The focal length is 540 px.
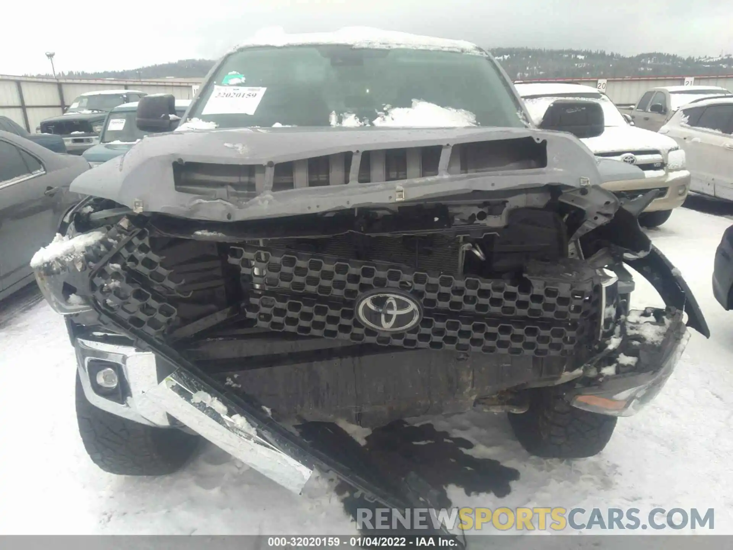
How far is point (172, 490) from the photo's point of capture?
256 cm

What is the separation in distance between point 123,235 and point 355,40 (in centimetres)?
202

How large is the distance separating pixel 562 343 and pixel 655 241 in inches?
219

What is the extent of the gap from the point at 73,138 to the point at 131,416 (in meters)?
13.0

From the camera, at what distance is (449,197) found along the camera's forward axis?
177cm

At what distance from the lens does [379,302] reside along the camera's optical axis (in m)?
1.87

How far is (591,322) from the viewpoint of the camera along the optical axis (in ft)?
6.84

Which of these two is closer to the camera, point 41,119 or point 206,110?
point 206,110

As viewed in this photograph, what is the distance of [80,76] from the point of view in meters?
28.3

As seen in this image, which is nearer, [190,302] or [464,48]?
[190,302]

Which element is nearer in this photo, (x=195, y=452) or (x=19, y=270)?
(x=195, y=452)

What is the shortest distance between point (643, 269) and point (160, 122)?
8.86 ft

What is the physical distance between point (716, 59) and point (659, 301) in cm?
2781

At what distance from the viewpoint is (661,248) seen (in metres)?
6.42

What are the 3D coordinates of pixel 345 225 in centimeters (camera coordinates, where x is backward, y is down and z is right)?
(-188, -17, -7)

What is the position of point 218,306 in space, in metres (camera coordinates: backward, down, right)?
(-2.06, 0.12, -0.56)

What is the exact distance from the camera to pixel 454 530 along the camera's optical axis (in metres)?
2.34

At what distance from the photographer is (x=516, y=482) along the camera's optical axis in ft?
8.70

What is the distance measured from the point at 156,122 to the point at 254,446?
6.96 feet

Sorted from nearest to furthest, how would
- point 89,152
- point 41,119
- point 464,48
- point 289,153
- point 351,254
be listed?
point 289,153, point 351,254, point 464,48, point 89,152, point 41,119

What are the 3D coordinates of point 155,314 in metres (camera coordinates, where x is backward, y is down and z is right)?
(-1.87, 0.14, -0.73)

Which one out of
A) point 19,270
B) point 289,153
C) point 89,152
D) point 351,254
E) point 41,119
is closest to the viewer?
point 289,153

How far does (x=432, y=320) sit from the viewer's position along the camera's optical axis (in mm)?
1952
